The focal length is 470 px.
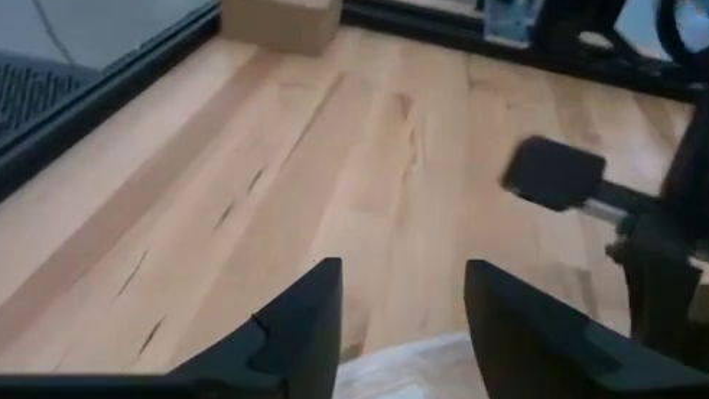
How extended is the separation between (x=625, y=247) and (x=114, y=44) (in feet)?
7.436

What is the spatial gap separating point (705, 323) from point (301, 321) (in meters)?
0.191

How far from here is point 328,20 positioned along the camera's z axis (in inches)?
19.37

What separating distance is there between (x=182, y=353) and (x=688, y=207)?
231mm

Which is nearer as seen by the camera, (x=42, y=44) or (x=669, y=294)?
(x=669, y=294)

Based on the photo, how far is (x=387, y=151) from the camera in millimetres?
375

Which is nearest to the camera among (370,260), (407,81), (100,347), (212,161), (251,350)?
(251,350)

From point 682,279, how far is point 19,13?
269.5cm

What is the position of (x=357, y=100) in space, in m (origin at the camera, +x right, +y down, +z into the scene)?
(0.003, -0.090, 0.429)

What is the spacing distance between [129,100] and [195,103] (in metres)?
0.051

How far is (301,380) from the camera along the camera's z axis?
2.53 inches

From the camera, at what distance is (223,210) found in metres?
0.300

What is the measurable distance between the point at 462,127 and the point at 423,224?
141 millimetres

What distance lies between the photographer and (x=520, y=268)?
0.296 metres

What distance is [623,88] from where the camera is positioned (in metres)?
0.536

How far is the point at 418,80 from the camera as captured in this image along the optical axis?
477 mm

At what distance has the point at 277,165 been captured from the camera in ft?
1.125

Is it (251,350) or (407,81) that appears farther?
(407,81)

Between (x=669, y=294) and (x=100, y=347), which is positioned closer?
(x=669, y=294)

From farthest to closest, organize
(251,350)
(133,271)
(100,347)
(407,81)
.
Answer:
(407,81) → (133,271) → (100,347) → (251,350)

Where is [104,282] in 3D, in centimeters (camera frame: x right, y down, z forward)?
(-13.1, 4.4, 24.7)

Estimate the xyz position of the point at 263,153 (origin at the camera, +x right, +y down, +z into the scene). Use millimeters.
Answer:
(-67, -34, 350)

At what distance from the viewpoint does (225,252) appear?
0.274 meters
